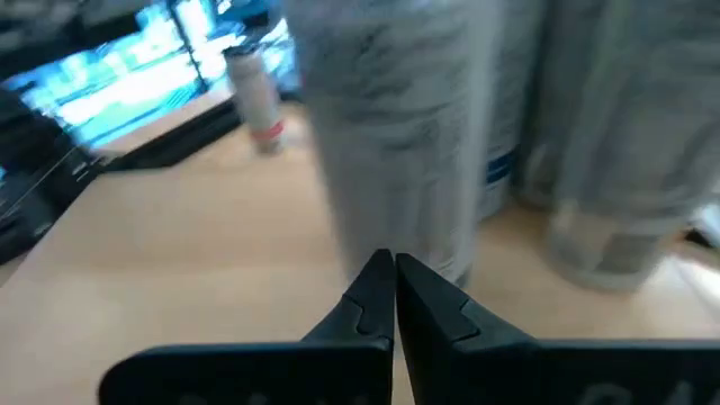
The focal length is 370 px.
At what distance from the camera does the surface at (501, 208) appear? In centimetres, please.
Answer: 22.8 centimetres.
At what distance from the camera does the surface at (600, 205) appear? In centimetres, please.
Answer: 15.2 centimetres.
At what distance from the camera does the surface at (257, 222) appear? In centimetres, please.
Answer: 25.2 centimetres.
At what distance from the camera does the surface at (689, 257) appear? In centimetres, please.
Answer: 19.5 centimetres.
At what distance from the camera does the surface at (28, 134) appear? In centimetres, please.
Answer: 42.6 centimetres.
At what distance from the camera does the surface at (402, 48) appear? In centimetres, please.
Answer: 7.3 centimetres.
